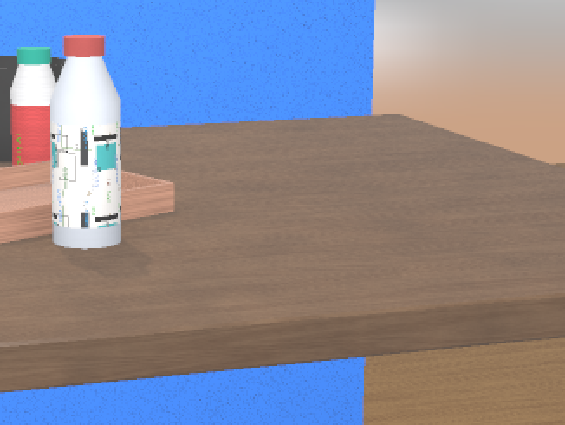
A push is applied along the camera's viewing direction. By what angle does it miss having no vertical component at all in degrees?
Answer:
13
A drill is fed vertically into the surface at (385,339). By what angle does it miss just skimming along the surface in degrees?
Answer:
0
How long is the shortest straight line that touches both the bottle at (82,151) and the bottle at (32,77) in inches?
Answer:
7.2
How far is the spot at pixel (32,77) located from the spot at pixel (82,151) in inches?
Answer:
9.5
